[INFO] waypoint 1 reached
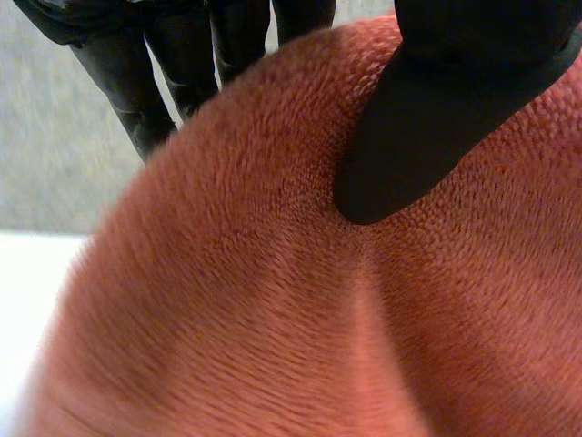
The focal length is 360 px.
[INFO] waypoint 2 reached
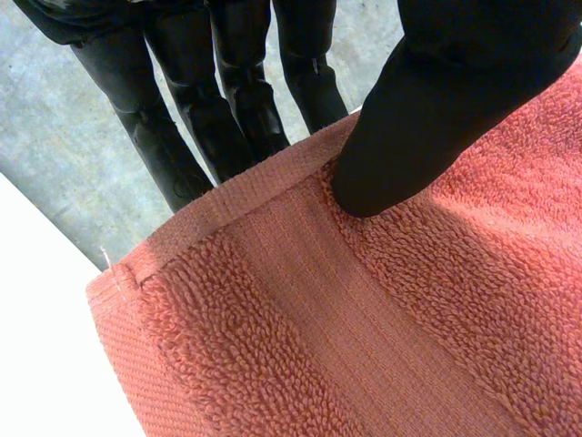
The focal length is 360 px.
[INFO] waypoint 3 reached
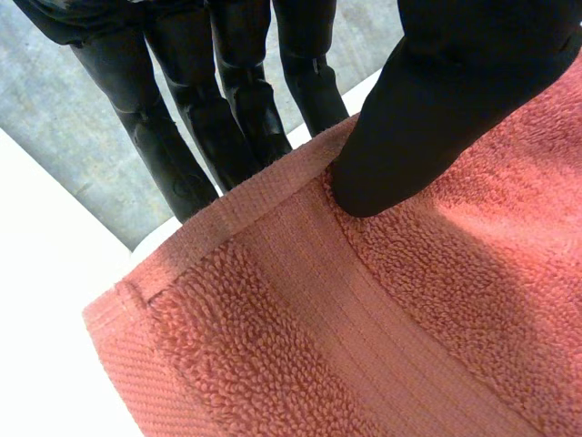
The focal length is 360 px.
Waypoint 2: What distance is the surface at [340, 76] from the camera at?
about 26.0 inches

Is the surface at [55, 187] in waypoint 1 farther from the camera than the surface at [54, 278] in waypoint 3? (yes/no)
yes

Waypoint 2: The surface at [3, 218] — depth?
about 19.7 inches

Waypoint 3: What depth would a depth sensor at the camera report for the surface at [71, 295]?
about 17.8 inches

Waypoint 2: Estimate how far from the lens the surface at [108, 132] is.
about 23.1 inches

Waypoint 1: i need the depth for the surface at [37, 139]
about 20.0 inches

